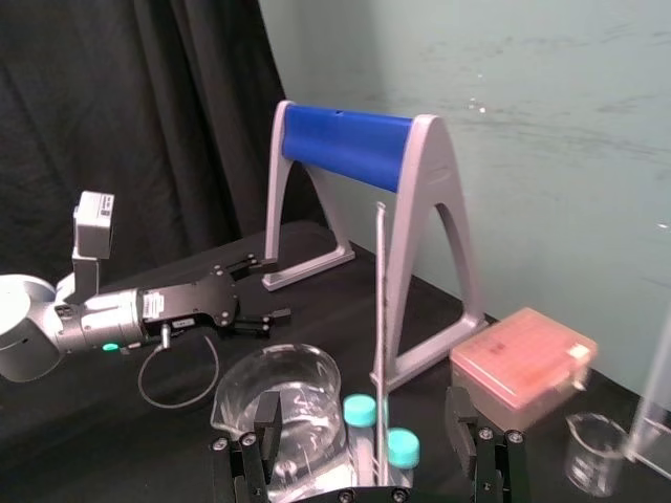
Which is at a greater distance from the camera, the spot at pixel [425, 15] or the spot at pixel [218, 110]?
spot at pixel [218, 110]
Which is the more faraway one, the spot at pixel [507, 291] or the spot at pixel [431, 356]?
spot at pixel [507, 291]
I need to know: is the spot at pixel [481, 23] over 30 cm from the camera?
yes
Need the closer of the spot at pixel [541, 93] and the spot at pixel [427, 344] to the camera.
spot at pixel [427, 344]
